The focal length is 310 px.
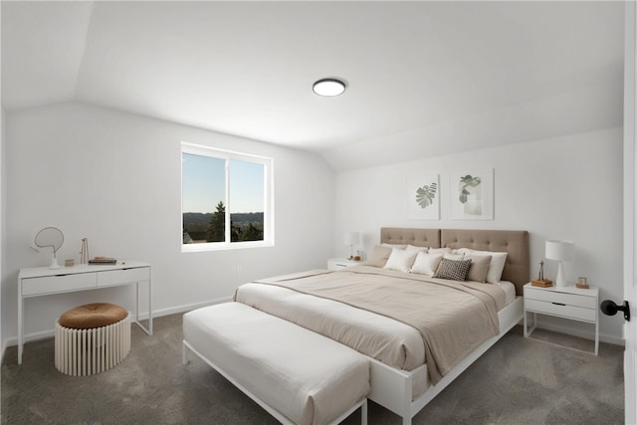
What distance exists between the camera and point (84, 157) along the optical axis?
322cm

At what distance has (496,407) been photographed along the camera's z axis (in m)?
1.99

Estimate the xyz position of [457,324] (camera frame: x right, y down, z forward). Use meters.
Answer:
(1.00, 0.81, 2.22)

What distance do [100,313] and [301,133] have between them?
3.00m

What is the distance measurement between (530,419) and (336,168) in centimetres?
441

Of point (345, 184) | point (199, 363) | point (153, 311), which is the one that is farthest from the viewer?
point (345, 184)

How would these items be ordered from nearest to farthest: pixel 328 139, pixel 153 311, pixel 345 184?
pixel 153 311 → pixel 328 139 → pixel 345 184

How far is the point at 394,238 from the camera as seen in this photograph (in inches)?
184

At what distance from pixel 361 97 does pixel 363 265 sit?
240 centimetres

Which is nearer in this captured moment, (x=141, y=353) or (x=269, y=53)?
(x=269, y=53)

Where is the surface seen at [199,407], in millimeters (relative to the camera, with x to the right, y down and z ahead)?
(-772, 1265, 1993)

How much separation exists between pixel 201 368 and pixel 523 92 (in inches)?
145

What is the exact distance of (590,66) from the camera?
7.66 feet

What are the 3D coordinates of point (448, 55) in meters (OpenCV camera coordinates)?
(0.93, -1.13, 2.20)

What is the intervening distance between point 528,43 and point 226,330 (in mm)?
2826

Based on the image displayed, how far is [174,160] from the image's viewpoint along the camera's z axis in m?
3.85

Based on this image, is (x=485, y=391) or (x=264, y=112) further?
(x=264, y=112)

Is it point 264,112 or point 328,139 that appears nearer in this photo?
point 264,112

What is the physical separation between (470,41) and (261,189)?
140 inches

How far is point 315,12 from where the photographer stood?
177cm

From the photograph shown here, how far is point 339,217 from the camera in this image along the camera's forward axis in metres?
5.67

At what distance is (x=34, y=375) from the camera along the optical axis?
7.64 ft

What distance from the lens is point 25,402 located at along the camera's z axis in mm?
2016
